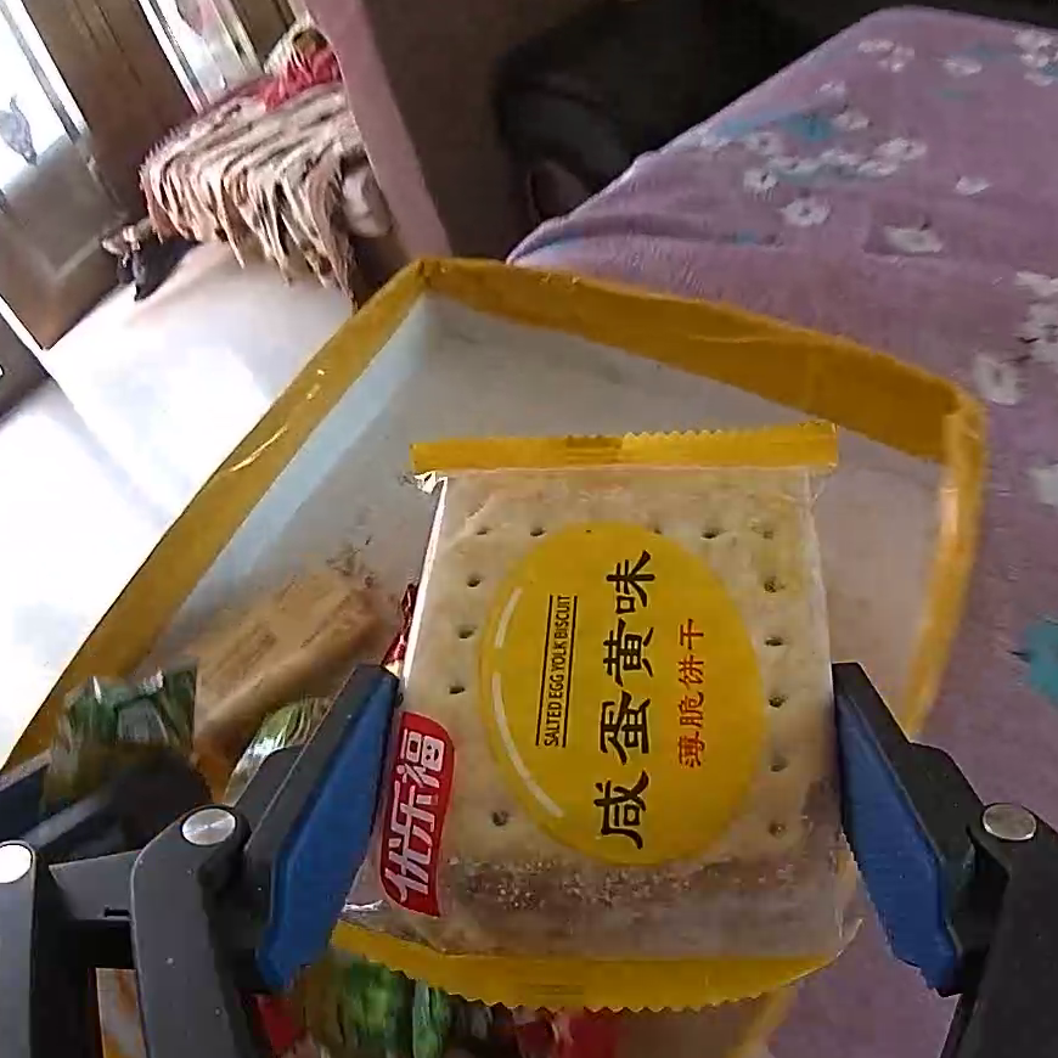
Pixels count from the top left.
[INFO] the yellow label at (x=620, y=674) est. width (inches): 1.6
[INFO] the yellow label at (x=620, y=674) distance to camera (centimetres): 10.5
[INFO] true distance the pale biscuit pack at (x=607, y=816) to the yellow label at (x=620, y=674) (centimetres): 2.1
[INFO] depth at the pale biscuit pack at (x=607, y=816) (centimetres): 9.4
